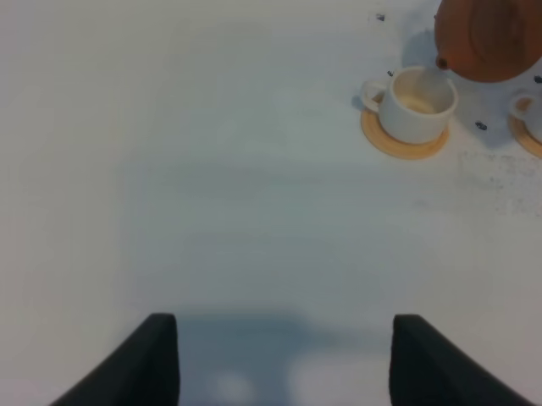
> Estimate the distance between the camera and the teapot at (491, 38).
356 millimeters.
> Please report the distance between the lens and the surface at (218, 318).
330 millimeters.
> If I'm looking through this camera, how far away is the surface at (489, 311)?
347 millimeters.
